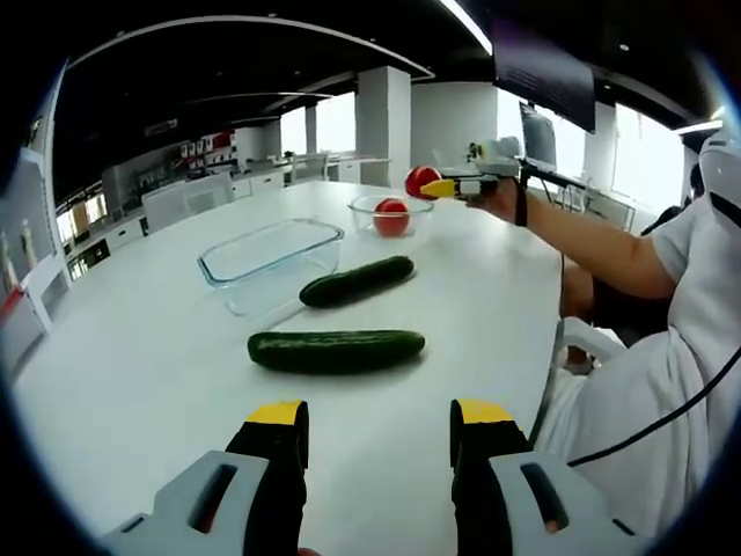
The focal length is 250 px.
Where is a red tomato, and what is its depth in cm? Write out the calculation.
Pixel: (391, 226)
Edge pixels: (374, 217), (409, 217)
Apparent size = 409 − 374 = 35 px
Physical size ≈ 6.2 cm
Distance from the camera = focal length × physical size / apparent size = 250 × 6.2 / 35 = 44.3 cm
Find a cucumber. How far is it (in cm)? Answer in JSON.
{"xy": [338, 289], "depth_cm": 28.1}
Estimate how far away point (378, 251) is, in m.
0.417
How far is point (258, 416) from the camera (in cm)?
8.4
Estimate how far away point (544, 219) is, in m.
0.351
